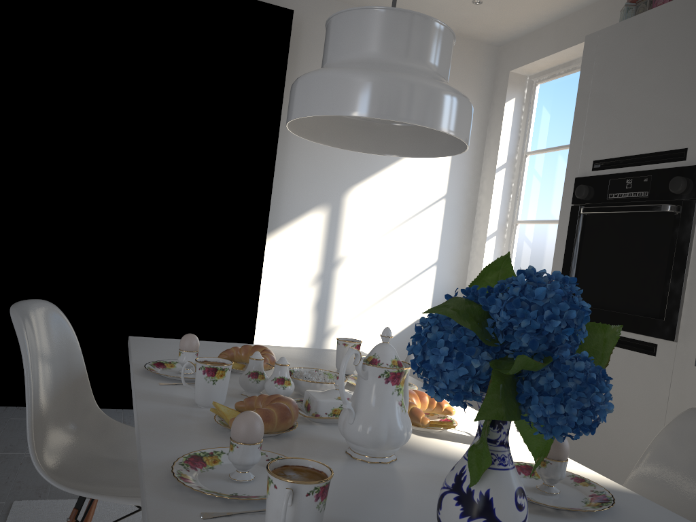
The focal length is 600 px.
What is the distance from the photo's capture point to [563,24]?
3585 mm

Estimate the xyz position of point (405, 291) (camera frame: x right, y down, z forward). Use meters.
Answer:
(0.39, 0.05, 4.12)

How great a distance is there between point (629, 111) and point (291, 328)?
2297 mm

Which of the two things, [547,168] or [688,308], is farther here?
[547,168]

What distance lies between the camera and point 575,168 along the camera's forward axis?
263 centimetres

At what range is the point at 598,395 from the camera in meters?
0.64

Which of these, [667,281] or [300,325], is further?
[300,325]

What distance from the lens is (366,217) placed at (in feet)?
13.0

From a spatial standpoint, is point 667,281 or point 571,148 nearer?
point 667,281

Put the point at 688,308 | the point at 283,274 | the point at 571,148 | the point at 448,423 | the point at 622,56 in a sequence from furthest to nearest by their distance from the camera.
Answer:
the point at 283,274 → the point at 571,148 → the point at 622,56 → the point at 688,308 → the point at 448,423

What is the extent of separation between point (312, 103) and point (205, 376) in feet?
1.88

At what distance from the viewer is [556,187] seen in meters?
3.78

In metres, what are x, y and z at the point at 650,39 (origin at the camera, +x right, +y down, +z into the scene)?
(1.16, -0.94, 2.31)

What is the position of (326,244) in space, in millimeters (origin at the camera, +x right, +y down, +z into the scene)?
(-138, -259, 3885)

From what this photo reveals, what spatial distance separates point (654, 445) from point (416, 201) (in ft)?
9.75

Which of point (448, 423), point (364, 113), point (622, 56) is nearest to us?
point (364, 113)

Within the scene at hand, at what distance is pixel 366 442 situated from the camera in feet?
3.30

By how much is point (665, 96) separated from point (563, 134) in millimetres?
1575

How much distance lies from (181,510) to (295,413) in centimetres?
37

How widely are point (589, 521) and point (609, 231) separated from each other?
69.3 inches

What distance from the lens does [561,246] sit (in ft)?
8.72

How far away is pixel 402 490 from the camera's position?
0.92 metres

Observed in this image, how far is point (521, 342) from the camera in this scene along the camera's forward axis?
660mm
